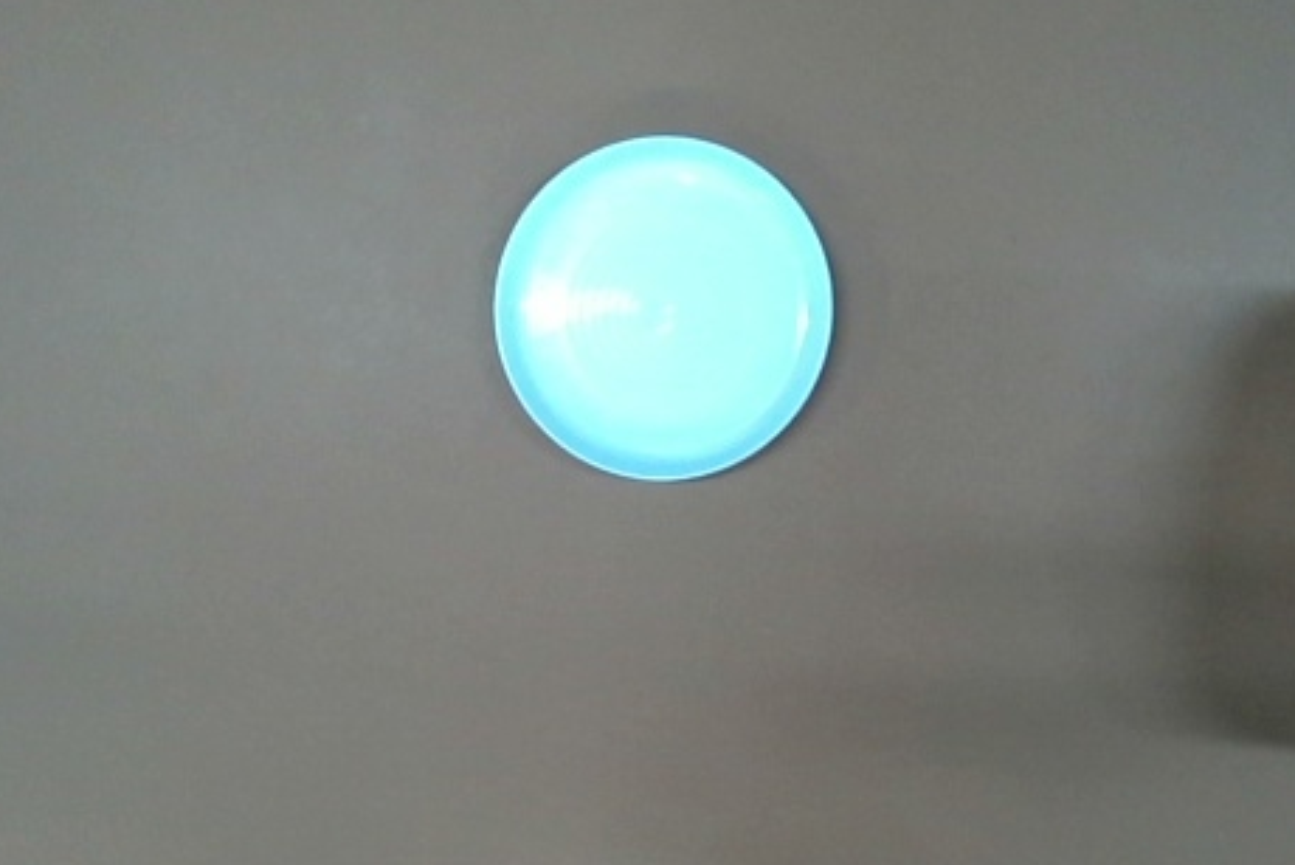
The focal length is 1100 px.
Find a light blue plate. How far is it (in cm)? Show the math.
Location: (665, 274)
Endpoints: (664, 136), (664, 480)
Size in the image = 480 - 136 = 344 px
True size ≈ 18.6 cm
Depth = focal length * true size / size in the image = 1100 * 18.6 / 344 = 59.5 cm
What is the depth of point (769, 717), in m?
0.64
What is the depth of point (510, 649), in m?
0.65
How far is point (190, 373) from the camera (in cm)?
63.6
